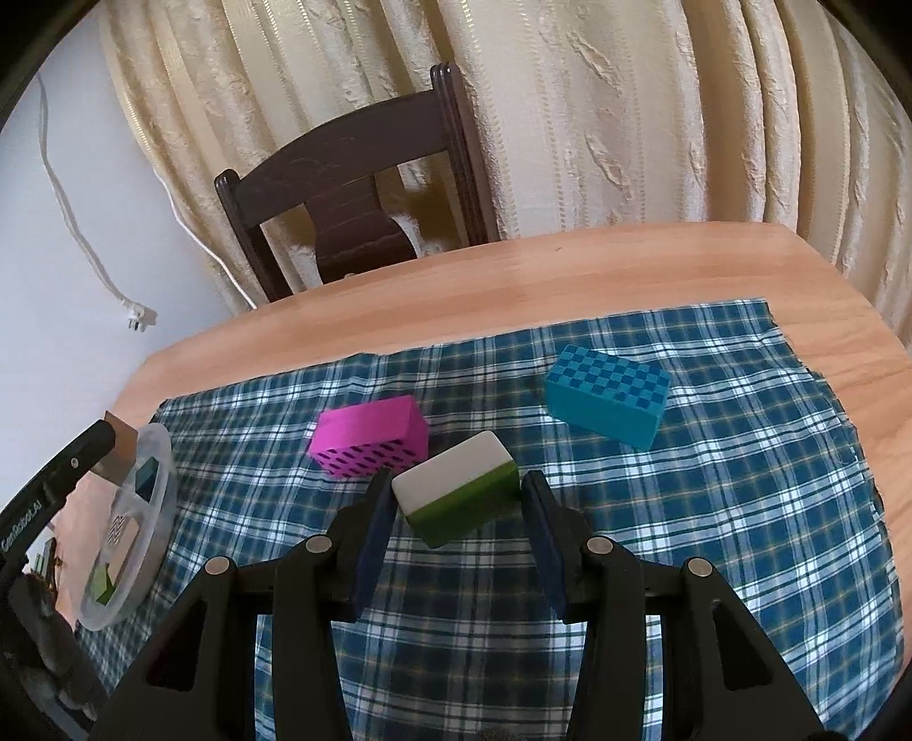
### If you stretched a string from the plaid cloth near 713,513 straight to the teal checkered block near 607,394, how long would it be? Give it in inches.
3.0 in

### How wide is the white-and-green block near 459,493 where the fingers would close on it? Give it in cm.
3.8 cm

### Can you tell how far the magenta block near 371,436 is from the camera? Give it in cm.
17.1 cm

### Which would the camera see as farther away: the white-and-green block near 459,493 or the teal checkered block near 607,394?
the teal checkered block

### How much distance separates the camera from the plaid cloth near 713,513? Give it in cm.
11.9 cm

